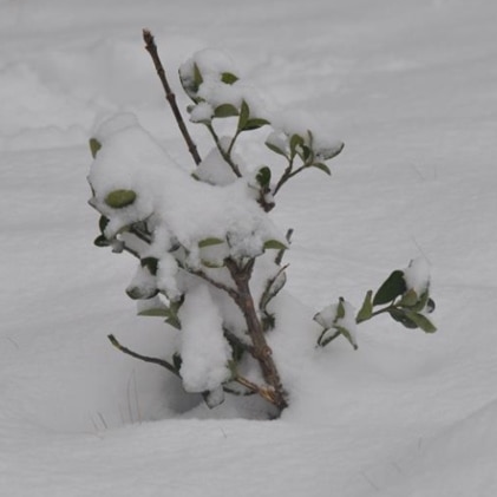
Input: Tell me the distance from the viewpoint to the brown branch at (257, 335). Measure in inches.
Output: 52.7
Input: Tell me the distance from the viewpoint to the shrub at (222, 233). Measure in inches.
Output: 50.1
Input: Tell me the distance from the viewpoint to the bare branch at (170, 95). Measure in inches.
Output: 50.9
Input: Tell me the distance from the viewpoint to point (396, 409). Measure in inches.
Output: 52.7
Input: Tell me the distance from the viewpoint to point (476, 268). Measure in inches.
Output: 65.1
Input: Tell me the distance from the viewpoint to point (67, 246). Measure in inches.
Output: 66.8
